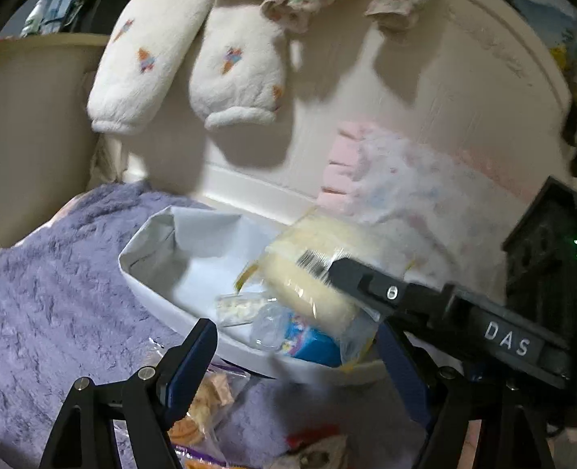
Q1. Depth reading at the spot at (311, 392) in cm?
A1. 25.1 cm

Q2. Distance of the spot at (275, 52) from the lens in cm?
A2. 32.1 cm

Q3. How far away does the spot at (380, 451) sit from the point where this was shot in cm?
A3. 19.3 cm

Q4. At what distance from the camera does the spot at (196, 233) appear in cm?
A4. 32.3 cm

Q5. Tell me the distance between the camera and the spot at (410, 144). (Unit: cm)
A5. 35.2 cm

